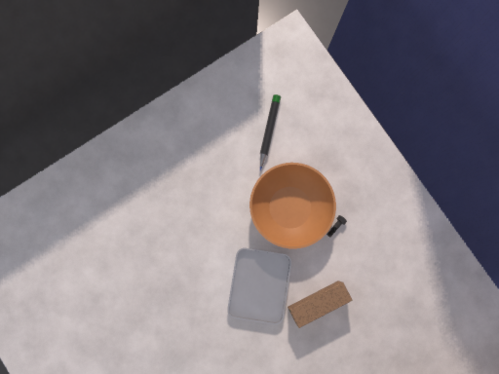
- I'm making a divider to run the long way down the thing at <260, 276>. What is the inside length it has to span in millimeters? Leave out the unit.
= 114
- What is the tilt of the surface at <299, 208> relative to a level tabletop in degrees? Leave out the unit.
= 0
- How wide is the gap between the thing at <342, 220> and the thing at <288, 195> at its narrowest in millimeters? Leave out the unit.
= 19
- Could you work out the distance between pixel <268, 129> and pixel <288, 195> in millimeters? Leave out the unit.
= 123
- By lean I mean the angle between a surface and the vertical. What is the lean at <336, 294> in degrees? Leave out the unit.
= 90
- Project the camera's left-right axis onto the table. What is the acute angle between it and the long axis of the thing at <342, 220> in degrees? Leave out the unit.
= 49
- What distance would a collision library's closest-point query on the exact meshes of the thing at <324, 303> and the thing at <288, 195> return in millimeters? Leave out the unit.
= 78
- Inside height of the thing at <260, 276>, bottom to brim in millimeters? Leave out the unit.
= 13
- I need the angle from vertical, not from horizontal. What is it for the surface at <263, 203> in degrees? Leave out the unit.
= 52
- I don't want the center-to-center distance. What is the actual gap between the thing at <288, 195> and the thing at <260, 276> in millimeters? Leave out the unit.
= 19
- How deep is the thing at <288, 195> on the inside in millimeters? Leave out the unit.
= 45
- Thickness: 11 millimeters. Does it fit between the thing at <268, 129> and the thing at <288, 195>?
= yes
